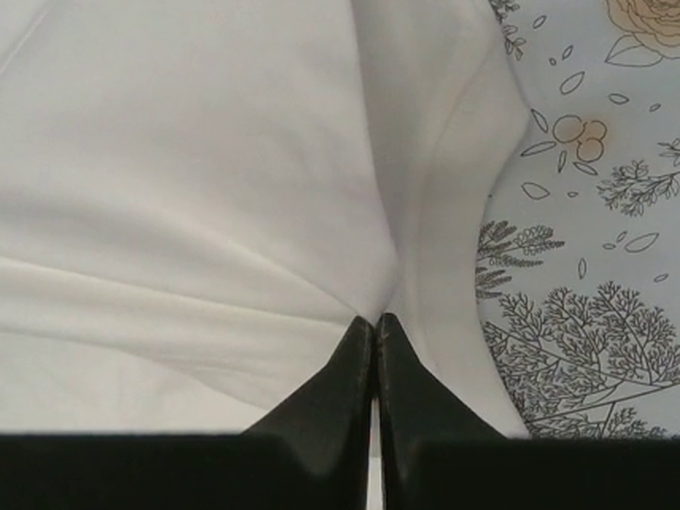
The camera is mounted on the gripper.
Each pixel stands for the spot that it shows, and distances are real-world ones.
Euclidean the spot at (610,286)–the spot at (67,154) ... 195 mm
the spot at (167,229) range from camera ... 224 mm
the spot at (167,229) distance from the spot at (38,53) ... 75 mm
the spot at (490,53) to the spot at (310,104) dist ... 59 mm
nearer the camera, the spot at (490,53) or the spot at (67,154) ... the spot at (490,53)
the spot at (599,235) observed depth ... 202 mm
estimated depth of the spot at (610,286) ... 207 mm
